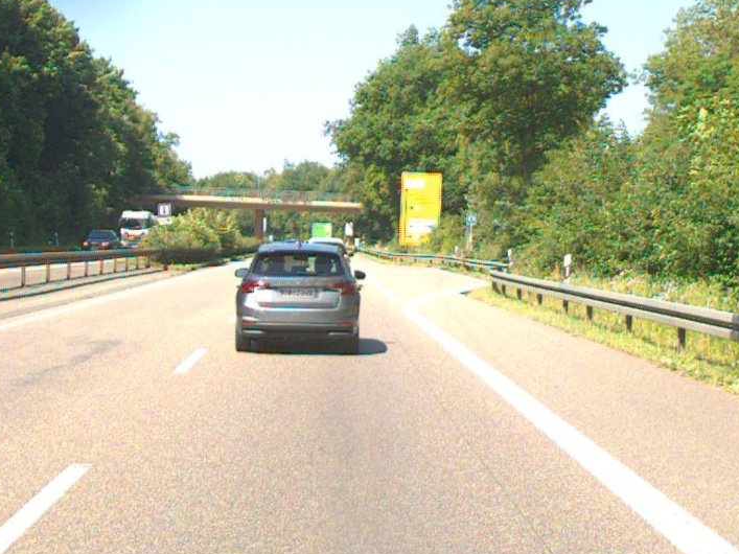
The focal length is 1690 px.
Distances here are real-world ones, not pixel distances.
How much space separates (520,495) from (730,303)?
1367 centimetres

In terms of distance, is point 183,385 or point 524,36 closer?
point 183,385

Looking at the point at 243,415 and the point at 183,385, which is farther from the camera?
the point at 183,385

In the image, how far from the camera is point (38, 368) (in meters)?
19.7

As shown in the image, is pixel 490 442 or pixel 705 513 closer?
pixel 705 513

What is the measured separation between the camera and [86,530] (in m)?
9.07

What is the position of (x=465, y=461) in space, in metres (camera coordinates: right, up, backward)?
(0.69, -1.25, -12.01)

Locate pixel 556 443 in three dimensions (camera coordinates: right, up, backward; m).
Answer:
(1.46, -1.24, -13.22)

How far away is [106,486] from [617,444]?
4.40 metres

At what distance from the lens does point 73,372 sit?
19154 mm

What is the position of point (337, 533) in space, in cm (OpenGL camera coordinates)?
(-17, -130, -901)

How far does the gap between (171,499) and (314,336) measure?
37.7 feet

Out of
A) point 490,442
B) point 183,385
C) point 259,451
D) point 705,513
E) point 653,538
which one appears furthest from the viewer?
point 183,385

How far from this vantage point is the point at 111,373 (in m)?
19.3

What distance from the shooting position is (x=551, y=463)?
1199 cm

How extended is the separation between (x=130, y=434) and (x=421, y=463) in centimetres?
272

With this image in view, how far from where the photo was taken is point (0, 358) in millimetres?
21374

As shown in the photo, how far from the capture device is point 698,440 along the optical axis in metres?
13.6

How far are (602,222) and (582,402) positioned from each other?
76.5 feet

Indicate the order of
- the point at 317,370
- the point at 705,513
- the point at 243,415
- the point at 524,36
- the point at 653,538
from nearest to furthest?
the point at 653,538
the point at 705,513
the point at 243,415
the point at 317,370
the point at 524,36

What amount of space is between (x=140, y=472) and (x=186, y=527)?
7.05 ft

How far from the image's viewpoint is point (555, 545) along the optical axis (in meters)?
8.81

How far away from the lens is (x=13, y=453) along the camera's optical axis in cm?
1230
